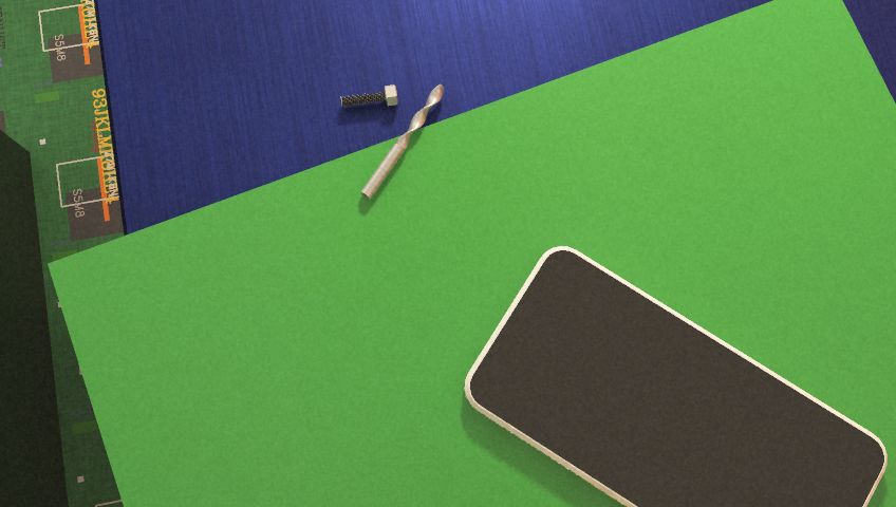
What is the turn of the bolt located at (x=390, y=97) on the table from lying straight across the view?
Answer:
about 9°
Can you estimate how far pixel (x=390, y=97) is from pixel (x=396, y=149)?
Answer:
about 2 cm
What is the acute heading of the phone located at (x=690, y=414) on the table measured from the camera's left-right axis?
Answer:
about 32°
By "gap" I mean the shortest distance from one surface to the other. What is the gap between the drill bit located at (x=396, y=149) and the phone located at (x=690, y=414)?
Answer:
about 7 cm
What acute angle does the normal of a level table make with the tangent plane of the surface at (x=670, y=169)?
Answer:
about 90°
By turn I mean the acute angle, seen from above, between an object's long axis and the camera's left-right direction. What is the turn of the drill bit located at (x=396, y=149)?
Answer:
about 57°
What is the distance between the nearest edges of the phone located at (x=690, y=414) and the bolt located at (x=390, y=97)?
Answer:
about 9 cm
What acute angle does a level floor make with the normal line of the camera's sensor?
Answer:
about 78°
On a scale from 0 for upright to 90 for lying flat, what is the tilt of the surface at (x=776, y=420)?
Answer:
about 90°
